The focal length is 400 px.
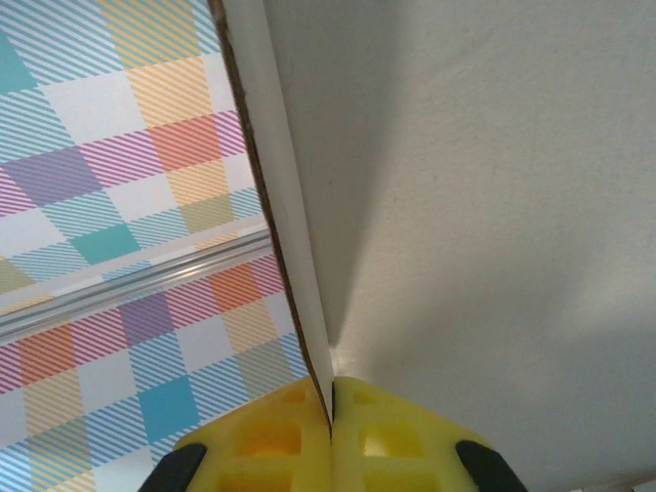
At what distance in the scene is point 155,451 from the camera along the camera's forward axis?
2.146 ft

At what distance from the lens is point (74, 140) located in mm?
496

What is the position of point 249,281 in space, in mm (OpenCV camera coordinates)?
(-149, 69, 817)

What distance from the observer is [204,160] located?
0.612 metres

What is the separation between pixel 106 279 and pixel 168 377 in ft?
0.730

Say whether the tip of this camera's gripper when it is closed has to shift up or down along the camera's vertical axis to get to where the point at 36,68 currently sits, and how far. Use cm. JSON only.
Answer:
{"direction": "up", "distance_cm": 21.9}

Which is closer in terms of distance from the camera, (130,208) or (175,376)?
(130,208)

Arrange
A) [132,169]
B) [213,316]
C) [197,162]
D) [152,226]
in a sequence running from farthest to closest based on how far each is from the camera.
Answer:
[213,316], [152,226], [197,162], [132,169]

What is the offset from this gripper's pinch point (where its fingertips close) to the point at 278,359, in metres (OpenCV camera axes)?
(-0.084, 0.171, 0.651)

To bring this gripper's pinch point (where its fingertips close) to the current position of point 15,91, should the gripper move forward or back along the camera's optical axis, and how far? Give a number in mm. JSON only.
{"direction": "forward", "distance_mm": 328}

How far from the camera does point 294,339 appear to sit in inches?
30.11

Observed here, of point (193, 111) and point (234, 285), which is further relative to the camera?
point (234, 285)

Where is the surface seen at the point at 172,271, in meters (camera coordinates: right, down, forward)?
(-0.298, 0.047, 0.795)

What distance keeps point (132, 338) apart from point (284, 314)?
284 mm

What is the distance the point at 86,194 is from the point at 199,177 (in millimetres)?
160

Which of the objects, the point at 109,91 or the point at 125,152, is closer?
the point at 109,91

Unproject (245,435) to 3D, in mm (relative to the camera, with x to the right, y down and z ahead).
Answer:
(-13, 32, 69)

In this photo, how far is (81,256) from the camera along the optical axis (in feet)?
2.216

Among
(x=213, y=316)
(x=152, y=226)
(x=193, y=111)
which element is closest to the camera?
(x=193, y=111)

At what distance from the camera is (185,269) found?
80.1 centimetres

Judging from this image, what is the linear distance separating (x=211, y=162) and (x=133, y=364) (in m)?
0.393

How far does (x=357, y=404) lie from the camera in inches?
3.05

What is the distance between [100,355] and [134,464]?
20.1 cm

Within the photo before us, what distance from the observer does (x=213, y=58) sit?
1.574ft

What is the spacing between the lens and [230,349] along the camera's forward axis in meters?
0.747

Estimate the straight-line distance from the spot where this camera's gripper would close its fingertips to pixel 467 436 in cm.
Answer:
3.5
